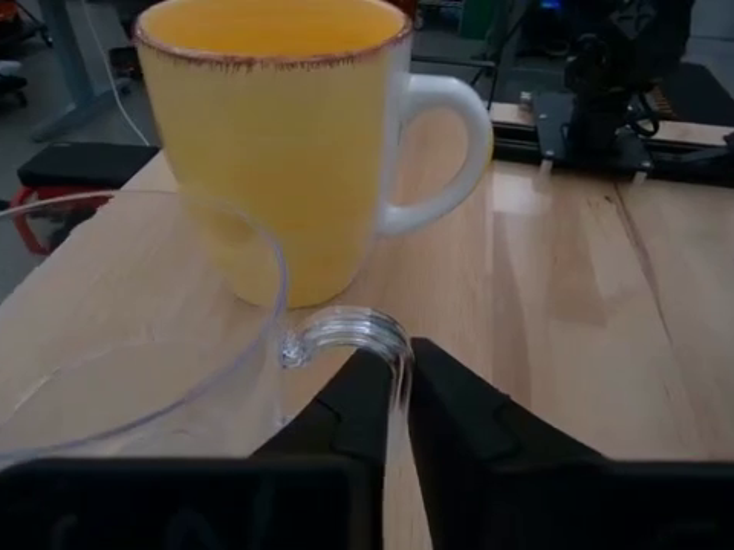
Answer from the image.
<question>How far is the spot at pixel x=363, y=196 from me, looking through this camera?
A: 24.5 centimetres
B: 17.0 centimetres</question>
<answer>B</answer>
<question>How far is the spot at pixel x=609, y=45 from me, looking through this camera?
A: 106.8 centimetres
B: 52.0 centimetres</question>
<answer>B</answer>
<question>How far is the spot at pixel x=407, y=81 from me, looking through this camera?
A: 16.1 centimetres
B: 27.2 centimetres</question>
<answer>A</answer>
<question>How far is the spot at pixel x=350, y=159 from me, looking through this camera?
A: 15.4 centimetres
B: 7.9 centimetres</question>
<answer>A</answer>
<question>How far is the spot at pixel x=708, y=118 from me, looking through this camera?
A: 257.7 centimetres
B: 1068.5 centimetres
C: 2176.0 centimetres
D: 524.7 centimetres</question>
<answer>A</answer>
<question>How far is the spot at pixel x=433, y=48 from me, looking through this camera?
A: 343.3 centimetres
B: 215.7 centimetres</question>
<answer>A</answer>
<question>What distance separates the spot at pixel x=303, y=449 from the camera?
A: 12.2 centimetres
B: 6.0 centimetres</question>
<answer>B</answer>
